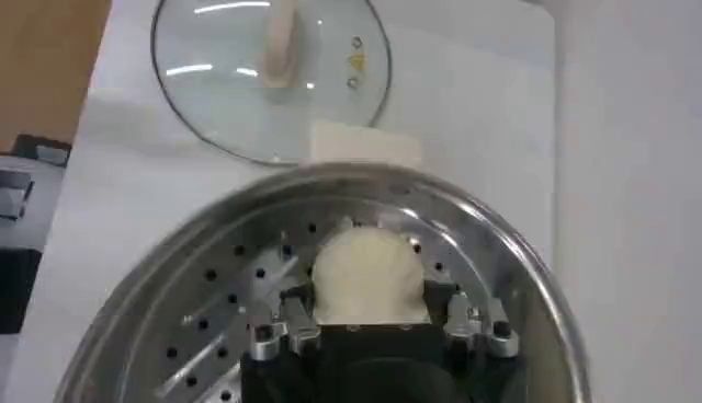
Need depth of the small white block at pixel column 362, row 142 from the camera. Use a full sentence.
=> The range from the camera to the small white block at pixel column 362, row 142 is 22.9 cm.
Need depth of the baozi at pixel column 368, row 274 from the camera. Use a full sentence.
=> The range from the camera to the baozi at pixel column 368, row 274 is 19.4 cm.
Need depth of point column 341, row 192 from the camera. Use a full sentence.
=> The range from the camera to point column 341, row 192 is 24.8 cm.
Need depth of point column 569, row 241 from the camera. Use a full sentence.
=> The range from the camera to point column 569, row 241 is 47.0 cm.
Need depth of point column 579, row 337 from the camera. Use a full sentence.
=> The range from the camera to point column 579, row 337 is 21.8 cm.
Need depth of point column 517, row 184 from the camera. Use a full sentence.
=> The range from the camera to point column 517, row 184 is 48.2 cm.
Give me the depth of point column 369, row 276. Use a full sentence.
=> Seen from the camera, point column 369, row 276 lies at a depth of 19.3 cm.
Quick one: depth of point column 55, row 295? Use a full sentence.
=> Along the camera's viewing axis, point column 55, row 295 is 35.0 cm out.
